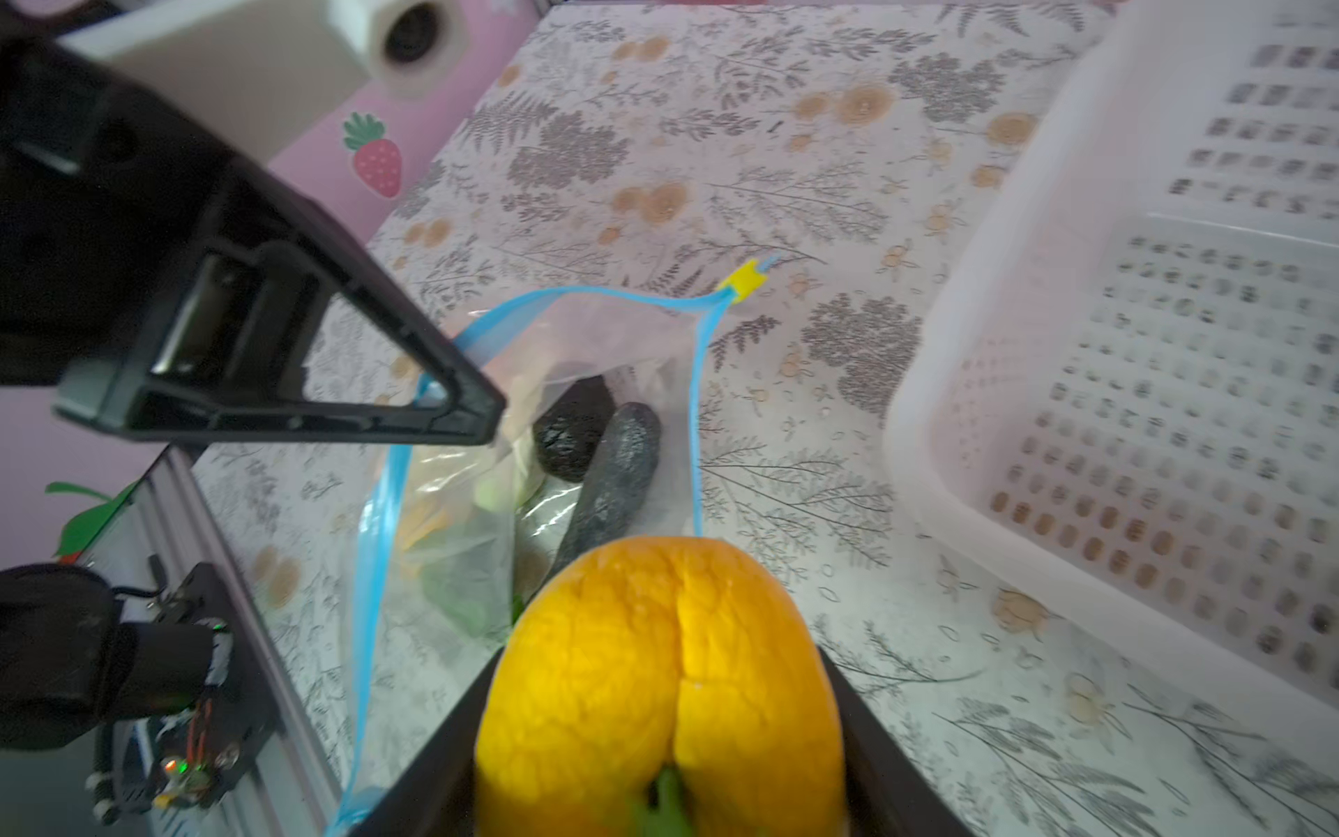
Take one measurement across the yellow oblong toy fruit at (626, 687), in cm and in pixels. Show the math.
Real size: about 4.9 cm
Endpoints: (491, 687), (830, 687)
Apparent size = 830 - 491 = 339 px
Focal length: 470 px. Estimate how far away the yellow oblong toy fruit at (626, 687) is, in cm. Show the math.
Distance = focal length * real size / apparent size = 470 * 4.9 / 339 = 6.8 cm
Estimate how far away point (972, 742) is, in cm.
20.8
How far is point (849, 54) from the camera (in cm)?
40.0
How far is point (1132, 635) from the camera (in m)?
0.12
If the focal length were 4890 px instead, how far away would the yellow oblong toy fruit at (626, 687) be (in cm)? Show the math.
Distance = focal length * real size / apparent size = 4890 * 4.9 / 339 = 70.7 cm
